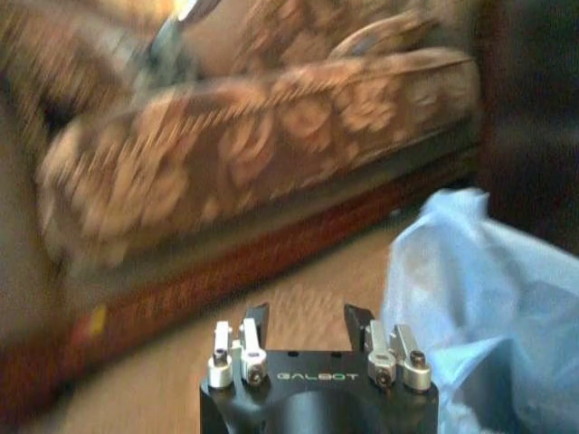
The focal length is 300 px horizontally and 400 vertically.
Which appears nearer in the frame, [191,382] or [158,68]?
[191,382]

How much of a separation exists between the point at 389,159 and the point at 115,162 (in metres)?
0.813

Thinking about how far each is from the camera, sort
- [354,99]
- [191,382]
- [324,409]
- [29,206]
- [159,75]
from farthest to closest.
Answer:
1. [159,75]
2. [354,99]
3. [191,382]
4. [29,206]
5. [324,409]

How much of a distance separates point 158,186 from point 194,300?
0.259m

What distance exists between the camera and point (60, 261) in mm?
589

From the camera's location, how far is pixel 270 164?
69.8 cm

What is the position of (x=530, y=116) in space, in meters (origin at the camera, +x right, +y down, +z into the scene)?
(0.465, -0.153, 0.577)

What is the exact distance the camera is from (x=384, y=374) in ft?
0.402

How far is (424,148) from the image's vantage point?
1.095 meters

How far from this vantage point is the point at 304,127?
72.8cm

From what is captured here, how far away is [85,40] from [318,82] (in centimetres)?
52.3

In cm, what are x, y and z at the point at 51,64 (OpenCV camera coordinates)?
(-47.2, -22.7, 56.9)

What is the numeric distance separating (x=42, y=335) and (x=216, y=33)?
1.223 meters

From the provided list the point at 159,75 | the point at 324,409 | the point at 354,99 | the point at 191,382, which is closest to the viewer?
the point at 324,409

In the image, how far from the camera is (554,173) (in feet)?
1.842

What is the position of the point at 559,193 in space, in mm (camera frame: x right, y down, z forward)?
(507, -38, 561)

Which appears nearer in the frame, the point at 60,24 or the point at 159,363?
the point at 60,24

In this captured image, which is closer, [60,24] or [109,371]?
[60,24]

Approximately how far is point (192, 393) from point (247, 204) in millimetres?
337

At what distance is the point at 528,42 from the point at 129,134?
77.4 centimetres

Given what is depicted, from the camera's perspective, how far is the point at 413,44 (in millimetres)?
1121

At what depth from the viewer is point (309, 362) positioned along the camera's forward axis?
136 millimetres

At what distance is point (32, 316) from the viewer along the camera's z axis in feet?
1.911
